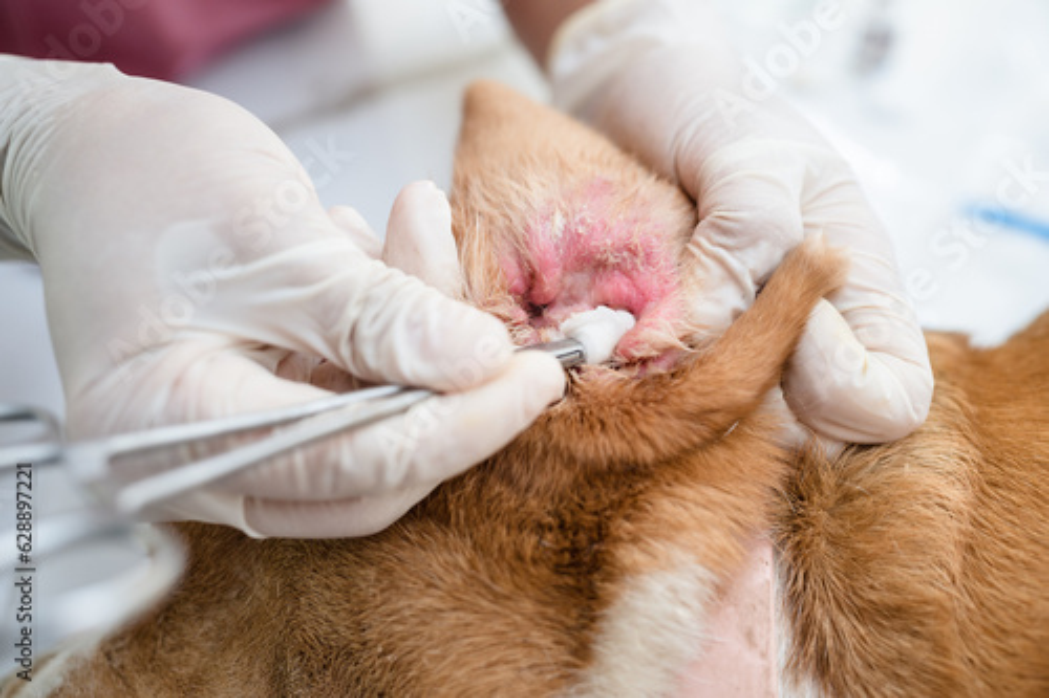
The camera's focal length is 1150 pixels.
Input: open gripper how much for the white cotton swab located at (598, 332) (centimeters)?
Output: 1.5 centimeters.
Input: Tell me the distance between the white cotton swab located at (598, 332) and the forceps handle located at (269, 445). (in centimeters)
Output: 10.9 centimeters.
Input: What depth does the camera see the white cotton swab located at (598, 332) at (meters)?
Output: 0.329 meters.
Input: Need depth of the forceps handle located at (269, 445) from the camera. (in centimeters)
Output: 26.0 centimeters.
